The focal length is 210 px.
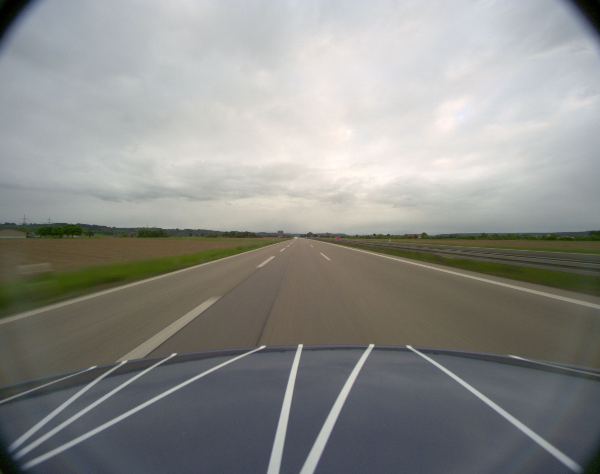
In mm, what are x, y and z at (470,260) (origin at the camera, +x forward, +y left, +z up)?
(8877, -7134, -871)

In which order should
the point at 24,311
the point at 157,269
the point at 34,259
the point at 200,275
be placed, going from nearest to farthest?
the point at 24,311, the point at 200,275, the point at 157,269, the point at 34,259

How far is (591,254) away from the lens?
1644 centimetres

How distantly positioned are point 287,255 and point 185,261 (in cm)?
838

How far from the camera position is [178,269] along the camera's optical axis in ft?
36.3

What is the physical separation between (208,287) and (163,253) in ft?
116

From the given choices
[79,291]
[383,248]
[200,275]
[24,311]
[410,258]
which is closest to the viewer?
[24,311]

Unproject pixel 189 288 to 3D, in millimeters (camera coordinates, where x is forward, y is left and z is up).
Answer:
(7187, 3816, -1677)

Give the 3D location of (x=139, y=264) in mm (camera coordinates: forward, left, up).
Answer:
(10749, 8258, -1302)

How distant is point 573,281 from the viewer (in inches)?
244

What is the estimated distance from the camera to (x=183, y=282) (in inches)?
329

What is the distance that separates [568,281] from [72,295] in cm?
1485

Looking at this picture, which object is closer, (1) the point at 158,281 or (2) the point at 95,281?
(2) the point at 95,281

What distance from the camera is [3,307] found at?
188 inches

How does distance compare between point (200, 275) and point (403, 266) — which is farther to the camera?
point (403, 266)

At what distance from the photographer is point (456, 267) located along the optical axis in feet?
31.7

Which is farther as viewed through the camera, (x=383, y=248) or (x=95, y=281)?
(x=383, y=248)

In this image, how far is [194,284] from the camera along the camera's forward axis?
7691mm

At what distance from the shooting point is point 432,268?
9.81m

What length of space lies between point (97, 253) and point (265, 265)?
3588 centimetres

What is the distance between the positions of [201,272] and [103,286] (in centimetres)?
364

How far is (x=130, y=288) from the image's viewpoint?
292 inches

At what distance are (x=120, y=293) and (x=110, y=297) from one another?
0.51 m
